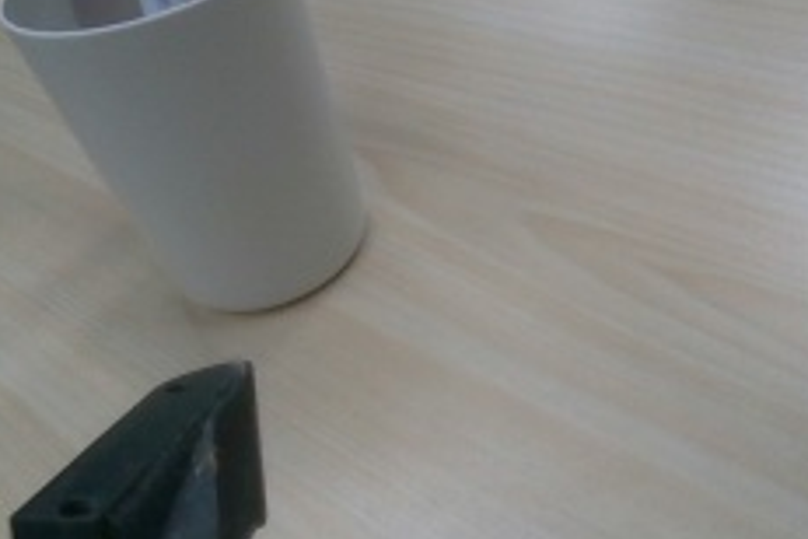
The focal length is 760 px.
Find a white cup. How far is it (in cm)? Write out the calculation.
Pixel: (187, 92)
Endpoints: (88, 149), (323, 80)
Size in pixels = sqrt((323 - 88)^2 + (149 - 80)^2) = 245 px
Actual size: about 6.5 cm
Depth = focal length * actual size / size in pixels = 760 * 6.5 / 245 = 20.2 cm
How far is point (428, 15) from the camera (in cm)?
36.9
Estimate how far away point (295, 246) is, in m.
0.23
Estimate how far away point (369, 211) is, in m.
0.27
